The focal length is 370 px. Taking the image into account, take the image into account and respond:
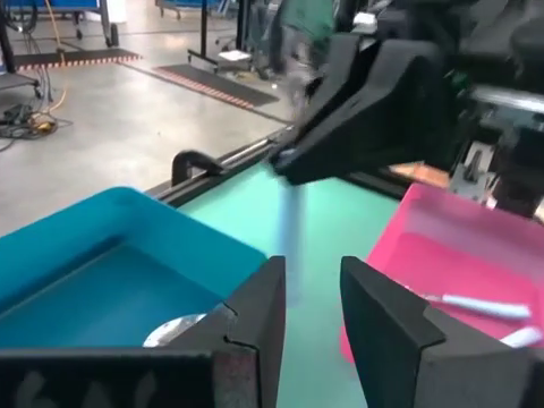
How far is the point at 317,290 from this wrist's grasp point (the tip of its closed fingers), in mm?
273

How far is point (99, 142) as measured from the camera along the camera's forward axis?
2.451 m

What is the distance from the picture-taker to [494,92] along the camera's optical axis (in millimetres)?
148

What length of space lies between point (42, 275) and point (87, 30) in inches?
205.20

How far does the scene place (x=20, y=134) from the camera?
241.6 cm

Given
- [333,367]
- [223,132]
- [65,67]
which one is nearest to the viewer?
[333,367]

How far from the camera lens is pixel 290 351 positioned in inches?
12.12

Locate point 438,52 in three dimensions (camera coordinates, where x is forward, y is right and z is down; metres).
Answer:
(0.146, 0.067, -0.061)

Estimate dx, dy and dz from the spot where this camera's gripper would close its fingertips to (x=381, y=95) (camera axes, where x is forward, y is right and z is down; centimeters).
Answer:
(4.6, 3.4, -6.6)

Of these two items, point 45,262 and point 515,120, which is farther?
point 45,262

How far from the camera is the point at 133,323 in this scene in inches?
12.38

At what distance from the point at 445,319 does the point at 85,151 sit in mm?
2581

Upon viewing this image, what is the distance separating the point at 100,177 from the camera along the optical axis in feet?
6.864

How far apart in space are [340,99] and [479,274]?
341 millimetres

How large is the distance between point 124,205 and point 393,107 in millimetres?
300

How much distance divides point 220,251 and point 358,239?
0.643 ft

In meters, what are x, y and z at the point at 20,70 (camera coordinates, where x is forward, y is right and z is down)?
(3.159, -2.141, -1.137)

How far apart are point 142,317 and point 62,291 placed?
79mm

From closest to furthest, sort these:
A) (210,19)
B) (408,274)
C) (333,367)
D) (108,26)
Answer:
(333,367)
(408,274)
(108,26)
(210,19)

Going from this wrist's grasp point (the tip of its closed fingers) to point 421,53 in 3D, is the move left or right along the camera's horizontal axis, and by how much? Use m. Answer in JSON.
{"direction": "right", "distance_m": 0.048}

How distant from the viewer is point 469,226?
0.439 metres

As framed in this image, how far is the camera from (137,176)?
2157 millimetres

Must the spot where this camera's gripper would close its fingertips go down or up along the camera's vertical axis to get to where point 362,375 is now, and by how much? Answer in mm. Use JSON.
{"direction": "down", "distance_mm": 21}

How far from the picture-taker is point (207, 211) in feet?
1.527

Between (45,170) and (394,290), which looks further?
(45,170)

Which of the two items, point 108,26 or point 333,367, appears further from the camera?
point 108,26

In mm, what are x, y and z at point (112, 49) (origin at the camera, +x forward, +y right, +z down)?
(4328, -1864, -1813)
